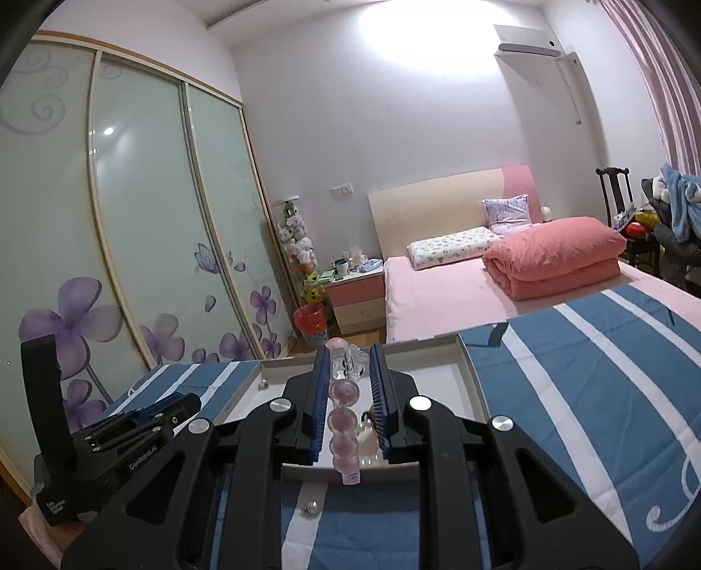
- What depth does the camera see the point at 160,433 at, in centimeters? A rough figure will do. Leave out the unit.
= 12
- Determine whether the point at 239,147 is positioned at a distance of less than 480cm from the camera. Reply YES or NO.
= YES
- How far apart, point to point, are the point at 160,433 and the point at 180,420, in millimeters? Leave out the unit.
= 48
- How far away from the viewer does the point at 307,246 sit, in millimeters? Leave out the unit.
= 2163
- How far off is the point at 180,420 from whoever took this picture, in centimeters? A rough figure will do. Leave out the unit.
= 16
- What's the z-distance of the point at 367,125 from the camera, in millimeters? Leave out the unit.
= 1959
